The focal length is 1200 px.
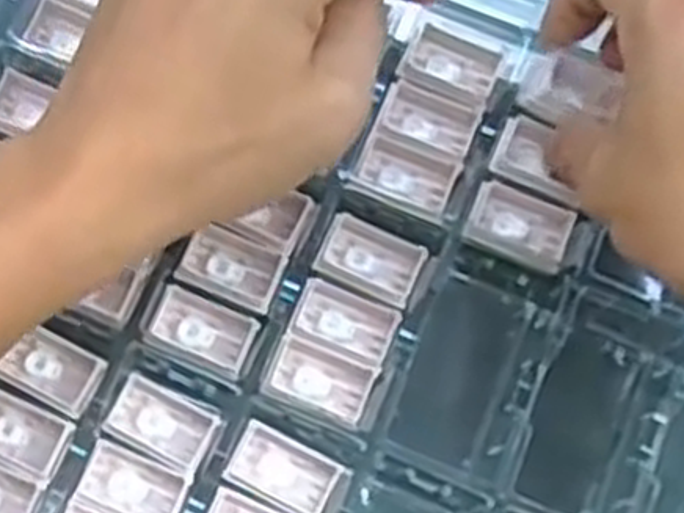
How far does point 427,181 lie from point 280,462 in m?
0.114

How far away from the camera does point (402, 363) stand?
0.414 metres

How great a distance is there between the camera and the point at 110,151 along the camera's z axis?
30.6cm

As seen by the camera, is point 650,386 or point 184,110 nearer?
point 184,110

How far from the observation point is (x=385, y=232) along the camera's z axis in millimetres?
423

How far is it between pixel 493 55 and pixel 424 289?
0.303 ft

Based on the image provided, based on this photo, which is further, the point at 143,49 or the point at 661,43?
the point at 661,43

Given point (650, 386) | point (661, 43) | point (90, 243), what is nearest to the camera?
point (90, 243)

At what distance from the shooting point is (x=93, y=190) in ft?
1.001

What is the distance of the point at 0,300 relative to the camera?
0.297m

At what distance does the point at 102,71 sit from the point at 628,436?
220 millimetres

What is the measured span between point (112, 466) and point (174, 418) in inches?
1.04

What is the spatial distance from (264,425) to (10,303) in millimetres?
120

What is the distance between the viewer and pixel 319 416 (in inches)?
15.34

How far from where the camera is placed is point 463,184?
0.433 m

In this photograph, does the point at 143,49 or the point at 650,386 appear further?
the point at 650,386

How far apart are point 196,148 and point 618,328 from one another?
0.186 meters

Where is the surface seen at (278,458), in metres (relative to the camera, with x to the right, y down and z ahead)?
(-0.021, 0.067, 0.395)

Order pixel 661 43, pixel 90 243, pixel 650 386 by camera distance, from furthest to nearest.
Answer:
pixel 650 386, pixel 661 43, pixel 90 243

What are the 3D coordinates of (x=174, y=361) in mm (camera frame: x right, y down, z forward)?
(-55, 35, 395)

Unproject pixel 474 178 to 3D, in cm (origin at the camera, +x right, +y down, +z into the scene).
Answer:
(4.4, -2.7, 43.5)

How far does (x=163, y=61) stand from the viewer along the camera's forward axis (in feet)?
1.031

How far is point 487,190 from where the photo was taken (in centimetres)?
43.1
